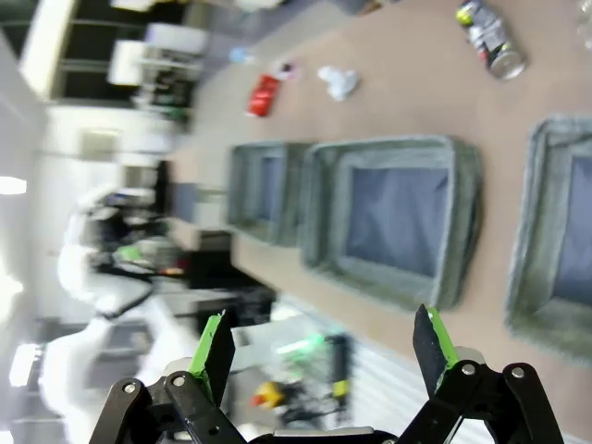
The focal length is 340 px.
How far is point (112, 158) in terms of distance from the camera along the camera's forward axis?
4714mm

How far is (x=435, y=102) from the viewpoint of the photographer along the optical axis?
17.42 inches

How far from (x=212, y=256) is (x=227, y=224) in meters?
1.060

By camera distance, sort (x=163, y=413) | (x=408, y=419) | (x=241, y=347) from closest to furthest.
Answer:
(x=163, y=413) → (x=408, y=419) → (x=241, y=347)

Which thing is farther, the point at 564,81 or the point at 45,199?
the point at 45,199

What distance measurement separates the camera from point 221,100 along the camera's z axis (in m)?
3.429

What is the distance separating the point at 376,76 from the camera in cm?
53.9

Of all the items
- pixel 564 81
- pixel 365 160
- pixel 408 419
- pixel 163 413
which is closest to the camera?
pixel 163 413

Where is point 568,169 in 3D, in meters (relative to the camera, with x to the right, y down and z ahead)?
(0.298, -0.064, 0.284)

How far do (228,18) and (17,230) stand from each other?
3807 mm

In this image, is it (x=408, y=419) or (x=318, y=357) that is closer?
(x=408, y=419)

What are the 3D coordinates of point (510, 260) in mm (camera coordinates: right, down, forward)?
(257, 40, 354)

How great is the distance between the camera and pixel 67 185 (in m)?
4.446

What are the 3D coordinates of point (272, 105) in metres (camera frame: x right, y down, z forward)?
(-0.067, -0.317, 0.839)

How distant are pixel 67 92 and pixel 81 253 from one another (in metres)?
5.043

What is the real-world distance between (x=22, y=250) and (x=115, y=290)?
14.459ft

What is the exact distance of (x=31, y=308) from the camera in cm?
377.2

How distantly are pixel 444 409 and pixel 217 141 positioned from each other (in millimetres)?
3651

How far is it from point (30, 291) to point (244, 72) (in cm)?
429.4

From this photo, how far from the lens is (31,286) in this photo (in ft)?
12.769

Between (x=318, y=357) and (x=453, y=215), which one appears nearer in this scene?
(x=453, y=215)

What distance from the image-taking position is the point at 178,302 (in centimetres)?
275.7

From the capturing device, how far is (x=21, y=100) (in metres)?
2.955
